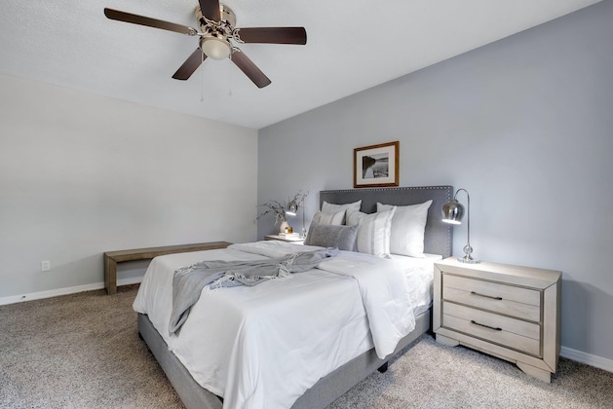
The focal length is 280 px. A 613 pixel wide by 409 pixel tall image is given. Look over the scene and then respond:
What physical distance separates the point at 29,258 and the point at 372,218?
4140 millimetres

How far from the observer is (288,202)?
478 cm

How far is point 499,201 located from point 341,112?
2.27 m

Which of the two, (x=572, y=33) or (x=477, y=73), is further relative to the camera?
(x=477, y=73)

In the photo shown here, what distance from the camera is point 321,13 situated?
2.14m

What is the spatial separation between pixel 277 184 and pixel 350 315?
359 cm

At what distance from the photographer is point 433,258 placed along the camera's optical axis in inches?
105

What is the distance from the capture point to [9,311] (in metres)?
3.04

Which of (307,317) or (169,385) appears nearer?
(307,317)

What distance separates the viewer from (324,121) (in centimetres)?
415

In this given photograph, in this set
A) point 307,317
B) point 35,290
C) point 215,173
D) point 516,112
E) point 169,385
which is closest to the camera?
point 307,317

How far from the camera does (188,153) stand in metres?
4.58

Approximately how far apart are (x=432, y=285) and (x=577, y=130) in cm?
167

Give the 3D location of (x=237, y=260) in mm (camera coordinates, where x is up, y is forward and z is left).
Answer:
(-462, 2271, 571)

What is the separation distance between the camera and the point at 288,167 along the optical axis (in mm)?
4761

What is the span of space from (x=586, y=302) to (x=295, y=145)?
385 cm

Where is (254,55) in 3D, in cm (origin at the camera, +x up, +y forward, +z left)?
(149, 276, 52)

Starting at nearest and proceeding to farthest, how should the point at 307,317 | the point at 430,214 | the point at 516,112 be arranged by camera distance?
the point at 307,317, the point at 516,112, the point at 430,214

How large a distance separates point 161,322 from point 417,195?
262cm

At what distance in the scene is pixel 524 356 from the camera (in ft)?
6.40

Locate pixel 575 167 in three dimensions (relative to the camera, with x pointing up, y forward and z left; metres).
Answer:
(0.29, 2.12, -2.08)

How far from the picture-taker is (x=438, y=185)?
2.86m

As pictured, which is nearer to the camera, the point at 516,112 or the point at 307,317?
the point at 307,317
